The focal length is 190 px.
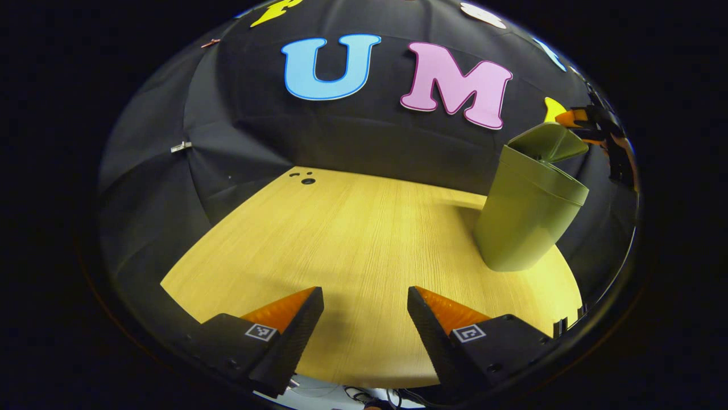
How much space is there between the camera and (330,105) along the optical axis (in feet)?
1.662

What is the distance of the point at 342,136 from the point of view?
59.9 cm

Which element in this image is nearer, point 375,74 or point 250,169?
point 375,74

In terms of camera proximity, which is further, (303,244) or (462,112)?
(462,112)

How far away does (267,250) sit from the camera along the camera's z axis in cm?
36.2

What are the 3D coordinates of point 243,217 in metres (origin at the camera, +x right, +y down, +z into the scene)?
(-0.352, 0.022, 0.447)

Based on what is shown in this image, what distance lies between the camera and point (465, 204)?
2.022 feet

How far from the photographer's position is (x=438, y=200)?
2.031 feet

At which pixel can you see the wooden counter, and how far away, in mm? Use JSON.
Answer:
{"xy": [352, 239], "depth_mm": 422}

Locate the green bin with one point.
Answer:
(525,219)

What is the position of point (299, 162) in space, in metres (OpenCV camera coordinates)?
(-0.272, -0.235, 0.711)

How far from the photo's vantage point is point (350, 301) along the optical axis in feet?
0.931

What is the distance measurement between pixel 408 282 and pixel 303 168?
0.686m

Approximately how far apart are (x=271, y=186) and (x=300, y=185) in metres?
0.115

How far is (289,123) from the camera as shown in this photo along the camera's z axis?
0.572 meters

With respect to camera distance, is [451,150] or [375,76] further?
[451,150]

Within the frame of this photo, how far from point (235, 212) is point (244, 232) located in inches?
4.83

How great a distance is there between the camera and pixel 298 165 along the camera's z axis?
2.410 ft

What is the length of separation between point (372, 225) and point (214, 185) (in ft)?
2.253
